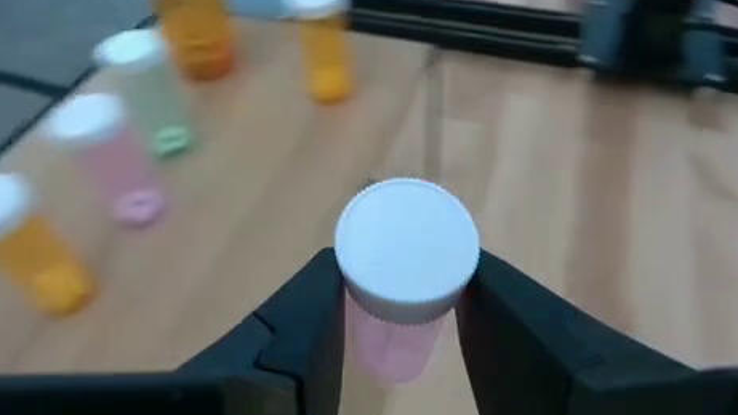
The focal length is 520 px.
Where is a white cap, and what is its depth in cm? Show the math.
Location: (405, 239)
Edges: (343, 212), (464, 286)
Apparent size = √((464 - 343)² + (286 - 212)²) = 142 px
Real size ≈ 2.5 cm
Depth = focal length × real size / apparent size = 520 × 2.5 / 142 = 9.2 cm
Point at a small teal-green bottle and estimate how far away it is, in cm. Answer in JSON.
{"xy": [132, 56], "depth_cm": 23.1}
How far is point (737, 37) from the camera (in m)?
0.51
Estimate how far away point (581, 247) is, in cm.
38.9
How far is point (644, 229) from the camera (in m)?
0.39
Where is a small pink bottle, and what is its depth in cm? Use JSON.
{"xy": [85, 122], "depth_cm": 20.2}
